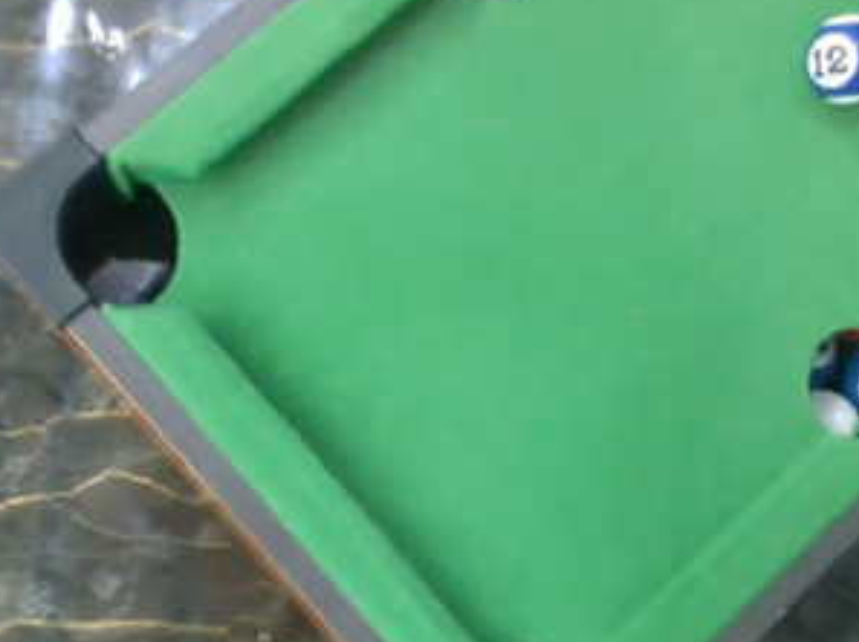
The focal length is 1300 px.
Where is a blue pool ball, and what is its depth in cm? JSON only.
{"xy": [848, 53], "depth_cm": 38.6}
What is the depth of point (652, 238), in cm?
39.2
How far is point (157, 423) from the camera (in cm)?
34.8
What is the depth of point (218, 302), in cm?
36.9
